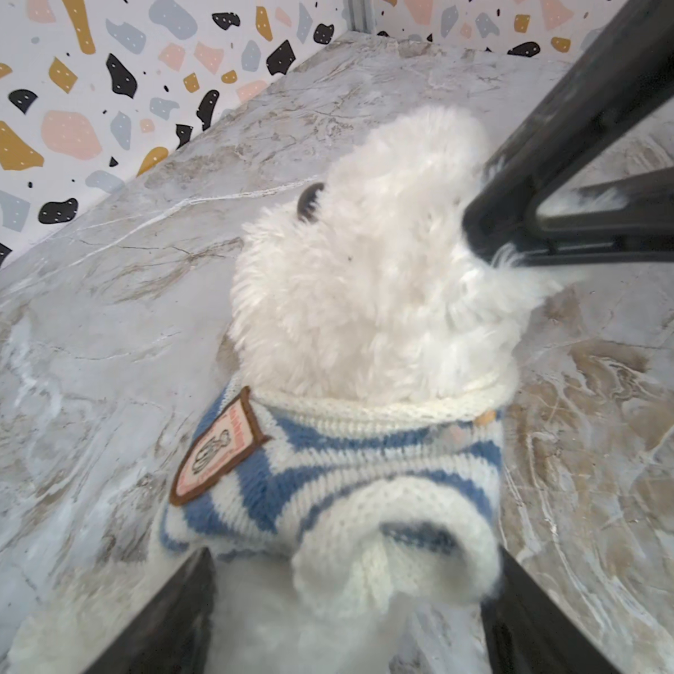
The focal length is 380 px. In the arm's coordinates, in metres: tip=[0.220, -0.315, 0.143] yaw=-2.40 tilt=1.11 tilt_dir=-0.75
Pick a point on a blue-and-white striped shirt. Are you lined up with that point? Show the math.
Blue-and-white striped shirt: at (338, 467)
Going straight down, the gripper lands at: (341, 574)
Error right in the picture ≈ 0.002 m
Error up in the picture ≈ 0.020 m
Picture right, in the arm's axes = (cos(yaw), sin(yaw)) = (cos(-2.40), sin(-2.40)) = (-0.737, -0.675)
Picture up, in the arm's axes = (-sin(yaw), cos(yaw)) = (0.675, -0.737)
Move = error right · picture right + error up · picture up = 0.002 · (-0.737, -0.675) + 0.020 · (0.675, -0.737) = (0.012, -0.016) m
New position = tip + move = (0.220, -0.315) + (0.012, -0.016) = (0.232, -0.331) m
Distance to move = √(0.012² + (-0.016)²) = 0.02000 m
Lined up (within 0.02 m)? 0.02000 ≥ 0.02, so no
